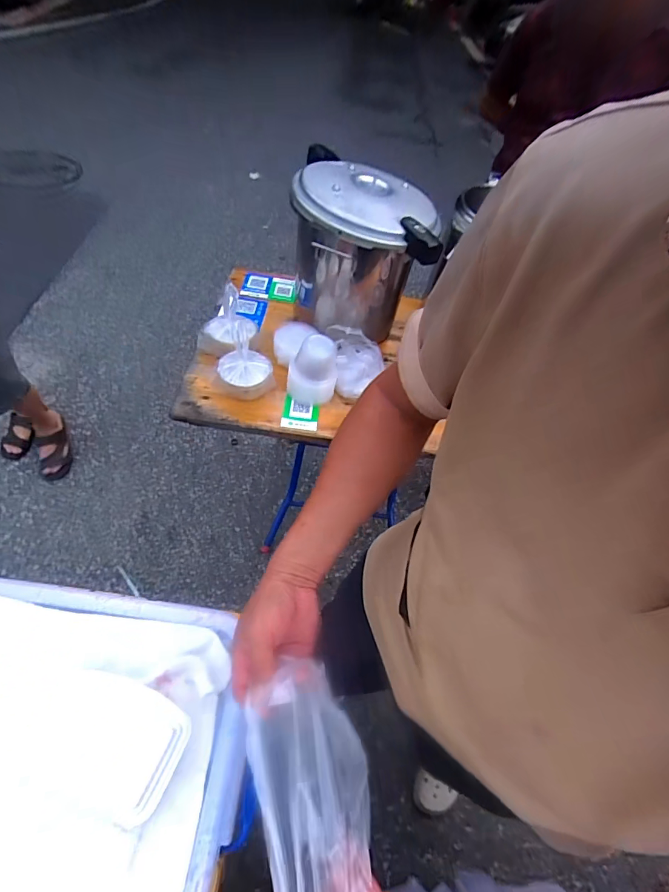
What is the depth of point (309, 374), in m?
0.899
